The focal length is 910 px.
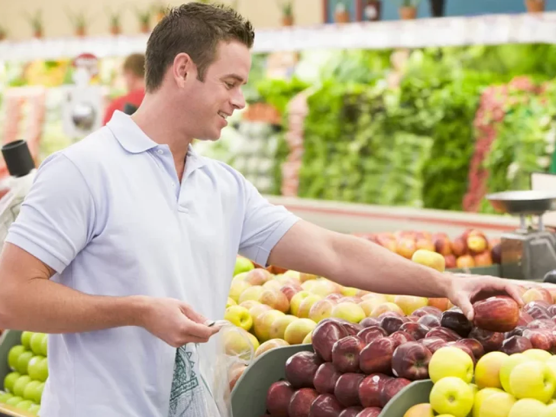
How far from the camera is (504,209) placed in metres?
3.92

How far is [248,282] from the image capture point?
3.61m

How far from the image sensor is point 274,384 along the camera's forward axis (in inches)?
95.9

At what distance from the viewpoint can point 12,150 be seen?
3.69m

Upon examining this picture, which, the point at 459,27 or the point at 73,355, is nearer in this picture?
the point at 73,355

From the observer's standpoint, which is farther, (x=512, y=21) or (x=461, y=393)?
(x=512, y=21)

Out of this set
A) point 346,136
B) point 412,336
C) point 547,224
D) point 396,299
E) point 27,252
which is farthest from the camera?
point 346,136

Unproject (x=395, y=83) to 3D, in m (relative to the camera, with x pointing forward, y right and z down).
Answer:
(7.44, 0.96, -1.02)

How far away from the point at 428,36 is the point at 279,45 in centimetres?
143

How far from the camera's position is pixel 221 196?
2329 mm

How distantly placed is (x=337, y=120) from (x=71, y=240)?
557cm

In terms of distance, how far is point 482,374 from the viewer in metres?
2.07

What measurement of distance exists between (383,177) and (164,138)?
16.9ft

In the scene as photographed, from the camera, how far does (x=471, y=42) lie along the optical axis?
5.61 m

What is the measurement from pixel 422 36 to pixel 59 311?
4.40 m

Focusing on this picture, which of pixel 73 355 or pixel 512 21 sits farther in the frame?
pixel 512 21

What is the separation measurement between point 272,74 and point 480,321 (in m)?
6.63

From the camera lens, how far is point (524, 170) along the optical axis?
244 inches

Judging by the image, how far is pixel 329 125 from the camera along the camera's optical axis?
294 inches

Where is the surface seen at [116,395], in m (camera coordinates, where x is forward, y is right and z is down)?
(2.08, -0.37, 0.42)

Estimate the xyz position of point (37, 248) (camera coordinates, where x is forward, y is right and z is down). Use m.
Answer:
(1.95, -0.51, 0.09)

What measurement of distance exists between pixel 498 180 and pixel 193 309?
4.82 meters

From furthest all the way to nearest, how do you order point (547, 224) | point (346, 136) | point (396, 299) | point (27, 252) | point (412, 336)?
point (346, 136), point (547, 224), point (396, 299), point (412, 336), point (27, 252)
